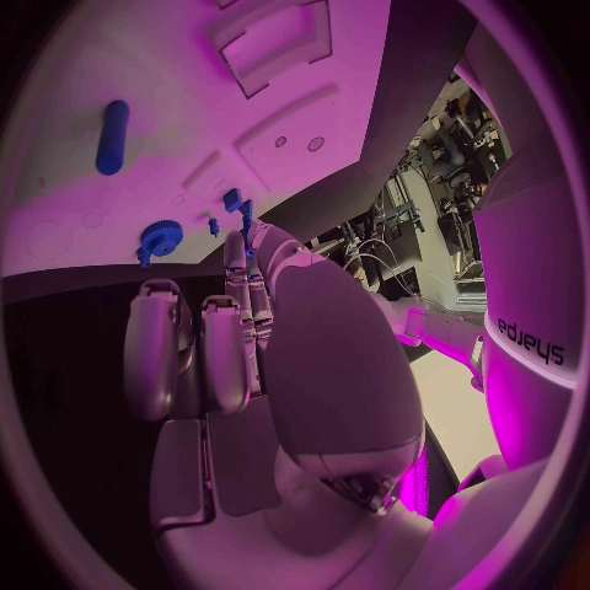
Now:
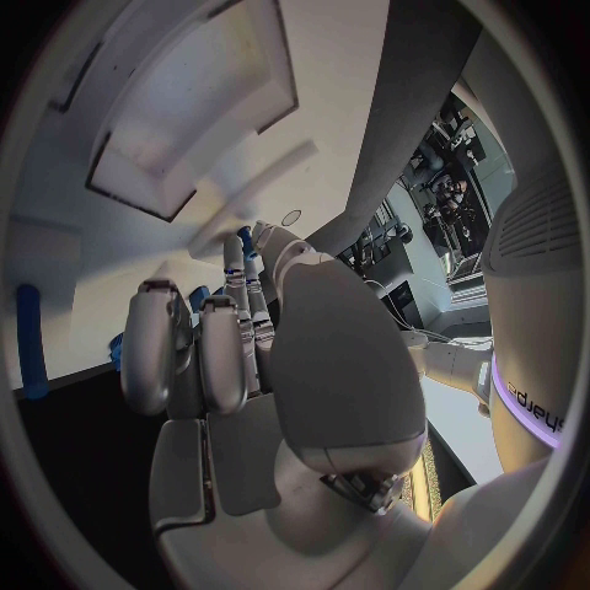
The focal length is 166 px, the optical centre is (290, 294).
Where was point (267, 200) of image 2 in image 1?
[301, 120]
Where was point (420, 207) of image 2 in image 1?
[437, 199]
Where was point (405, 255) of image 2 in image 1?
[415, 241]
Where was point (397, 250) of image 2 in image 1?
[409, 235]
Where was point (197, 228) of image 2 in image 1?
[248, 126]
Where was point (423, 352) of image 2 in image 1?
[423, 318]
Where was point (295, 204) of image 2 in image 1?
[320, 133]
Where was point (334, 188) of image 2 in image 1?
[351, 132]
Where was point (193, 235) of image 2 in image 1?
[243, 132]
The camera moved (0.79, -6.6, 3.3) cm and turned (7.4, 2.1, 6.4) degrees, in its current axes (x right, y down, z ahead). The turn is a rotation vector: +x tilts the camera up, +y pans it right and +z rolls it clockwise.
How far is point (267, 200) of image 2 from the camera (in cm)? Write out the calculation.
In image 1: (301, 120)
Lens distortion: too large to triangulate
Depth ≈ 11.4 cm
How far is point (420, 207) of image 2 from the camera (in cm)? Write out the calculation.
In image 1: (437, 199)
Lens distortion: too large to triangulate
Depth ≈ 235.1 cm
